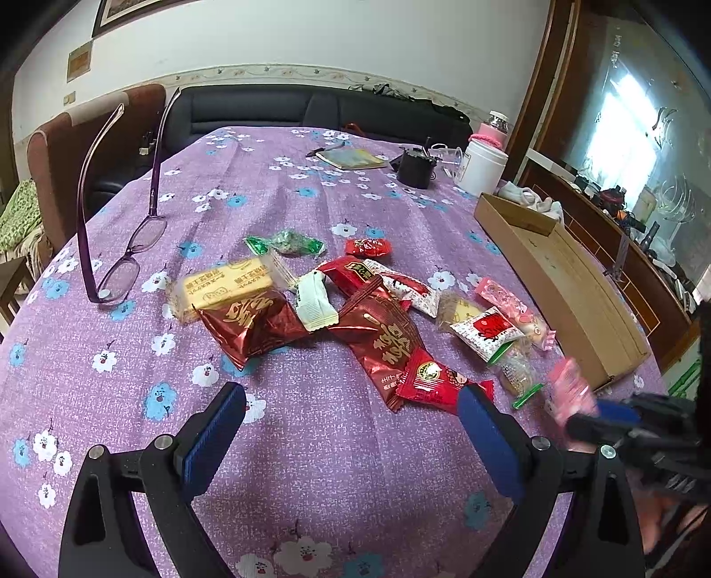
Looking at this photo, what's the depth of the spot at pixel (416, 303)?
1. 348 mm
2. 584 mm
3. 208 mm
3.
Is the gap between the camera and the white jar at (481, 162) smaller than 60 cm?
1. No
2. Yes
2.
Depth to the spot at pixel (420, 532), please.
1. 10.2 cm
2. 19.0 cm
1.
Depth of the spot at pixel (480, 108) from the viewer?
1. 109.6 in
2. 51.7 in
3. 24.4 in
2.
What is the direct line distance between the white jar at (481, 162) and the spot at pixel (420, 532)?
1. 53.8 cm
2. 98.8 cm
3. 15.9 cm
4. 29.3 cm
1.
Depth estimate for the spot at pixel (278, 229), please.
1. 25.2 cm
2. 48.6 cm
1.
